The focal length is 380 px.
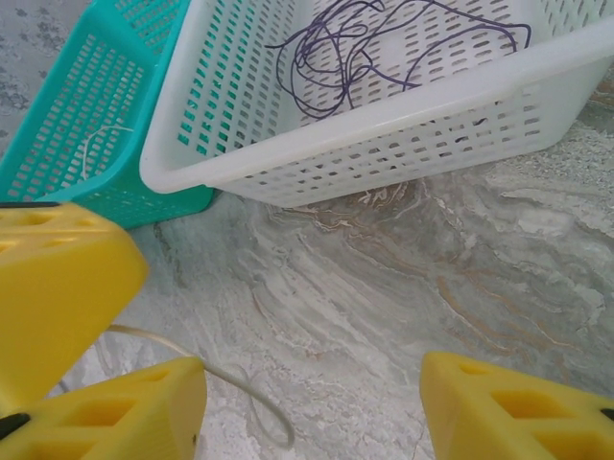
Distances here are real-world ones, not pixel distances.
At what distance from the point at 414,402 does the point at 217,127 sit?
21.8cm

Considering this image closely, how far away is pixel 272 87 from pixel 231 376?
9.40 inches

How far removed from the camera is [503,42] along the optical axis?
0.818 ft

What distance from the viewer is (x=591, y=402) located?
65 millimetres

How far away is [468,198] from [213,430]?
221 millimetres

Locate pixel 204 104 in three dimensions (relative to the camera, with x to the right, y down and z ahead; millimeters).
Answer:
(-74, -90, 268)

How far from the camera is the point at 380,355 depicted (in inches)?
8.33

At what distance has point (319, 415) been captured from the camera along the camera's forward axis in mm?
214

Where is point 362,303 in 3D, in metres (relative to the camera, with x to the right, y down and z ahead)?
(0.033, 0.045, 0.230)

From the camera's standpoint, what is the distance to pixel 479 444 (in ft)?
0.211

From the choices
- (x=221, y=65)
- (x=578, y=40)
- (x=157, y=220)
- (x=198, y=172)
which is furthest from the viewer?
(x=157, y=220)

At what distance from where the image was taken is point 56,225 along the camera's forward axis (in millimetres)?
93

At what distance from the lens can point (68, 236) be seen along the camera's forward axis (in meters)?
0.086

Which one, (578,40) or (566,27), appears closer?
(578,40)

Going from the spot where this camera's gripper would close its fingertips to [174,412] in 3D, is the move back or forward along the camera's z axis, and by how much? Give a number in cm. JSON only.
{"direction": "back", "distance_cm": 1.8}

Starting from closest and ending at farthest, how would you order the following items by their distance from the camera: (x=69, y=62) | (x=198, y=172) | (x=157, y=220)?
(x=198, y=172), (x=157, y=220), (x=69, y=62)

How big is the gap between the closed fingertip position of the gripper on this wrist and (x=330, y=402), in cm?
13.7

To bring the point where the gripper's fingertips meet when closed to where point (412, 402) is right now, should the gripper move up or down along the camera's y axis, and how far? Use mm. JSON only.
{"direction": "down", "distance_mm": 54}

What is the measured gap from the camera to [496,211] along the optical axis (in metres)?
0.211

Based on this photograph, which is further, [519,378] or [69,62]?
[69,62]

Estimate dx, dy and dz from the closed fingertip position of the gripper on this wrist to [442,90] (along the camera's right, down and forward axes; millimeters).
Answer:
(47, -85, 40)

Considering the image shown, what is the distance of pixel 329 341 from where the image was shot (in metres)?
0.231

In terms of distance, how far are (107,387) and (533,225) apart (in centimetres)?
20.5

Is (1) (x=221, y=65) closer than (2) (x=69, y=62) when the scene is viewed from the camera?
Yes

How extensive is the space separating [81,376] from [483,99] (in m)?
0.391

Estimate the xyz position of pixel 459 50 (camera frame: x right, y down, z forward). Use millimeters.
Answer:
(108, -129, 266)

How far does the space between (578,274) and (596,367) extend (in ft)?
0.139
